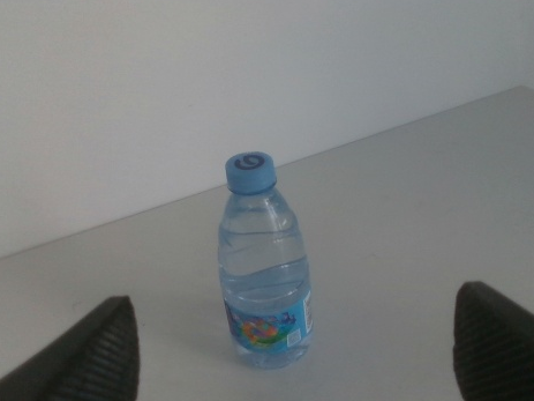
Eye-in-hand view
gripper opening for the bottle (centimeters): 6.2
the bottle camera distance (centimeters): 35.1
